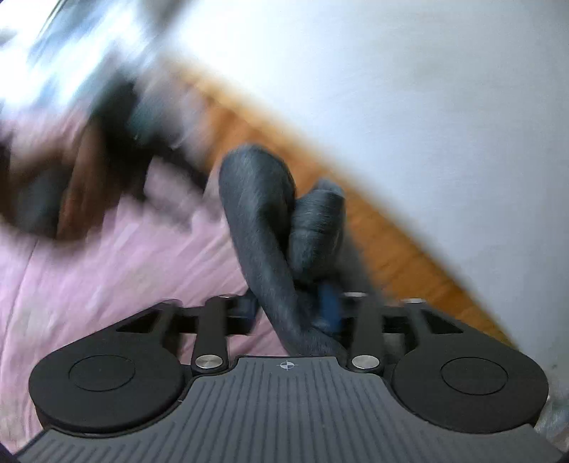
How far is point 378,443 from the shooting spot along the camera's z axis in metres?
0.036

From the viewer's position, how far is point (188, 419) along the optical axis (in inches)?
1.64

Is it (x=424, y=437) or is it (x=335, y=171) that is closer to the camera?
(x=424, y=437)

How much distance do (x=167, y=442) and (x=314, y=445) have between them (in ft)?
0.091

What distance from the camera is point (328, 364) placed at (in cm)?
6.0

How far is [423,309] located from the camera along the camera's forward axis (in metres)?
0.082

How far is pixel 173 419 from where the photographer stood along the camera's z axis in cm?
4.1

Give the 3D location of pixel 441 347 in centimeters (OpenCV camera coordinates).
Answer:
(4.1, 3.0, 5.9)

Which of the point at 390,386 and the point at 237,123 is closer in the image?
the point at 390,386

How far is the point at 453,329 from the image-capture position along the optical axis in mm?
69

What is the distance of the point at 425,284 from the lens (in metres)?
0.477

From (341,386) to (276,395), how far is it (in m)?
0.015

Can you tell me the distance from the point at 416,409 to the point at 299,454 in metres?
0.026

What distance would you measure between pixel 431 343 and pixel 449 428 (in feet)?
0.093

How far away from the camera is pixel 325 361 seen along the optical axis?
0.062 m

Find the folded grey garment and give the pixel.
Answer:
(263,221)

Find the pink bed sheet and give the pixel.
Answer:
[107, 271]

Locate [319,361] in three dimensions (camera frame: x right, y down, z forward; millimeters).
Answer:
(8, 31, 62)

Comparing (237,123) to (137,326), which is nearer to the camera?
(137,326)
